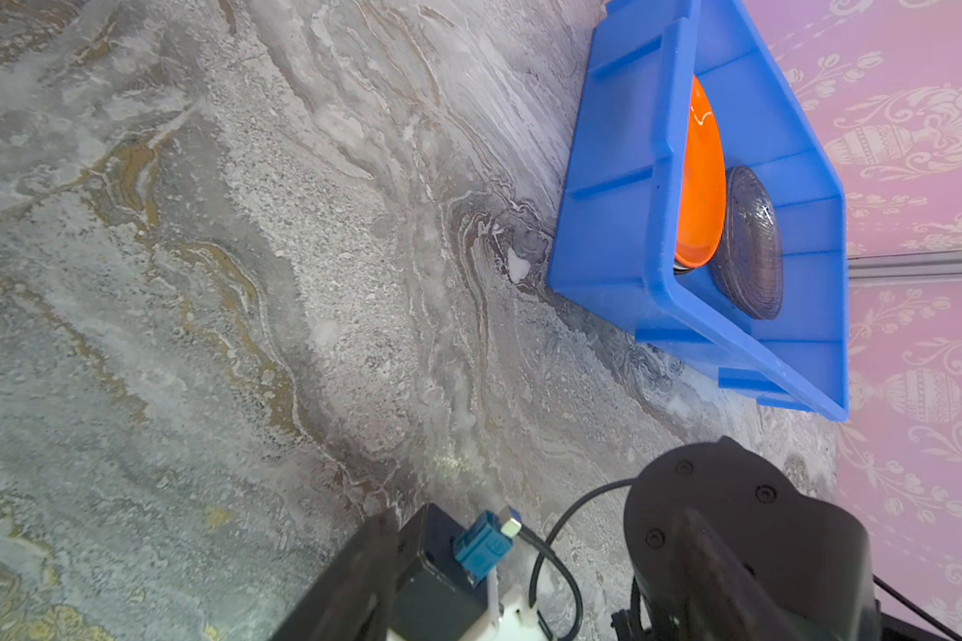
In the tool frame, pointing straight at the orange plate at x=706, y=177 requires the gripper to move down.
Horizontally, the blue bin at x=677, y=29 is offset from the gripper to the right.
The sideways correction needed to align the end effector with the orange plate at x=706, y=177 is 153mm right.
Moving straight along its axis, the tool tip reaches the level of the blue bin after 259mm.
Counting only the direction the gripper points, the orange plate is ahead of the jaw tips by 342mm.
